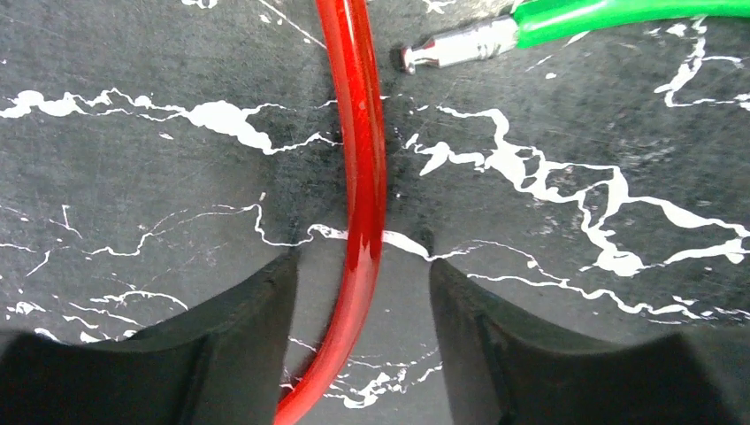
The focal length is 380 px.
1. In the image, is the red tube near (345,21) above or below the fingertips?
above
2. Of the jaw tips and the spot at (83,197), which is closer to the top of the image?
the spot at (83,197)
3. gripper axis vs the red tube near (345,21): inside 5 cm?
no
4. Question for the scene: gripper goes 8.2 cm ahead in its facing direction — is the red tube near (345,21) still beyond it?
no
